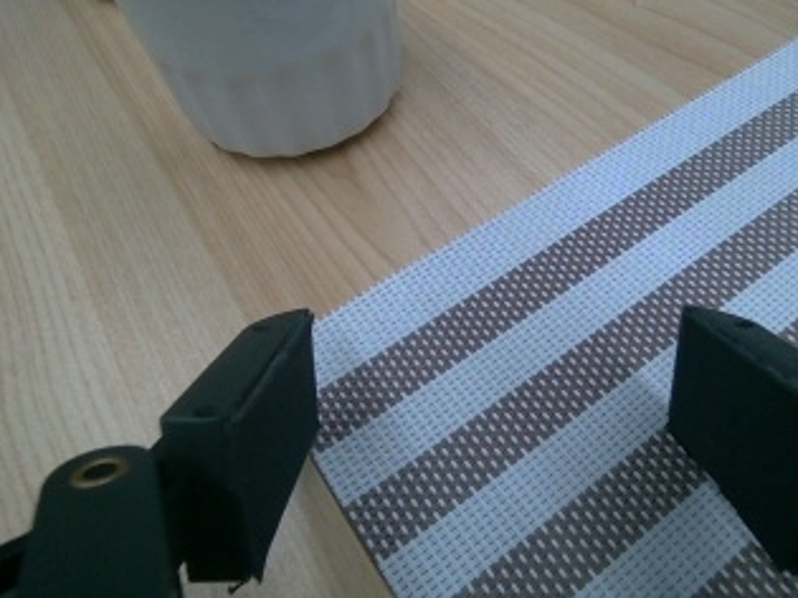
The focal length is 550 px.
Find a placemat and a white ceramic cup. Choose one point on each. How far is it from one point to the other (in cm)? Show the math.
Placemat: pixel (781, 209), depth ≈ 13.1 cm
White ceramic cup: pixel (279, 69), depth ≈ 12.0 cm
Gap in the image plane ≈ 12.0 cm
Depth gap = 13.1 − 12.0 = 1.1 cm
Distance = √(gap in the image plane² + depth gap²) = √(12.0² + 1.1²) = 12.1 cm
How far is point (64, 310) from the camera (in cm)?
12.4
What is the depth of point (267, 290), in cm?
12.5
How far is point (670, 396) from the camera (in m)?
0.102
